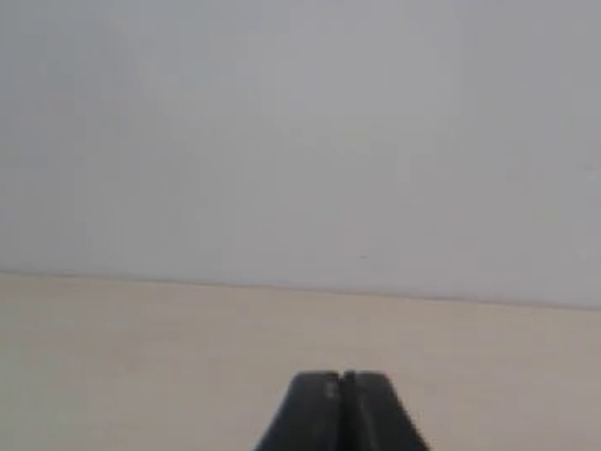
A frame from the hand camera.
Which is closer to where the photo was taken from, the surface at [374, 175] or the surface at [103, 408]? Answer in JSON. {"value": "surface at [103, 408]"}
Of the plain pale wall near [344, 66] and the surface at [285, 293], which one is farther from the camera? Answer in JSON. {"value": "surface at [285, 293]"}
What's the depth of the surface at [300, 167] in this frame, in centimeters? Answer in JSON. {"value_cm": 64.4}
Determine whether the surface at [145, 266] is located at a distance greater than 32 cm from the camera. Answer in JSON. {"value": true}
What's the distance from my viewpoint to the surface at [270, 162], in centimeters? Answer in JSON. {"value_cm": 64.5}
